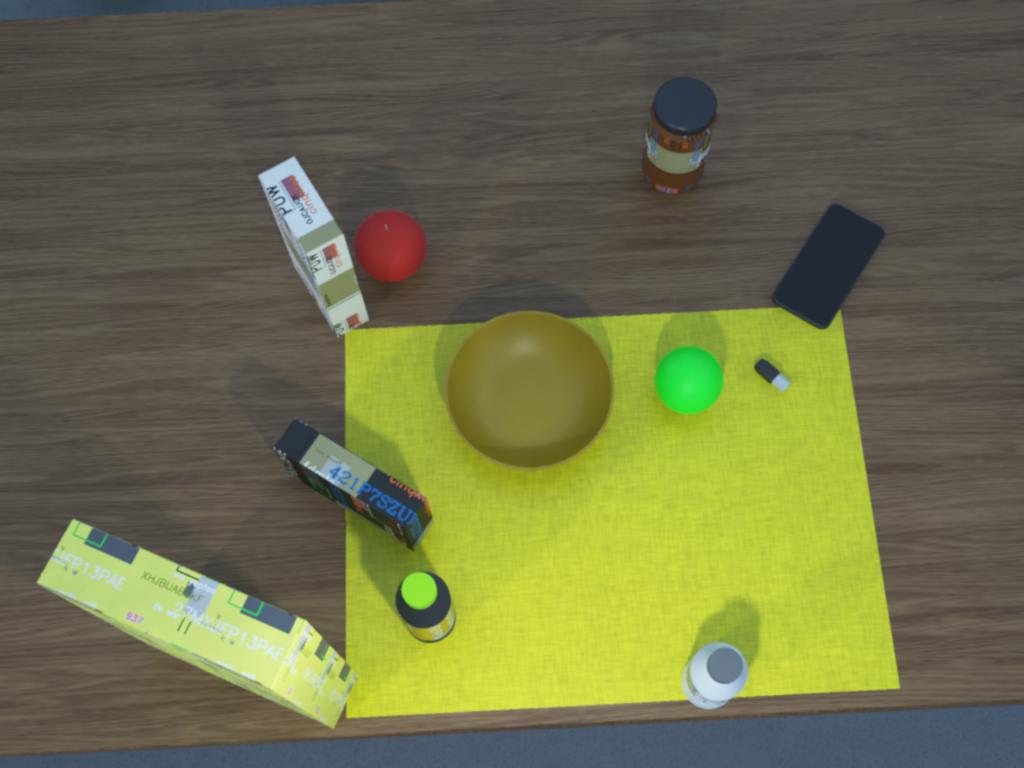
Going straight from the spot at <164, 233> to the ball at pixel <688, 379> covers two feet.
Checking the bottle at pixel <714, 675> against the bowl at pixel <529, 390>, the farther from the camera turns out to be the bowl.
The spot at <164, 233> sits four feet from the camera.
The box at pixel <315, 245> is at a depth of four feet.
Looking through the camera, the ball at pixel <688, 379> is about four feet away.
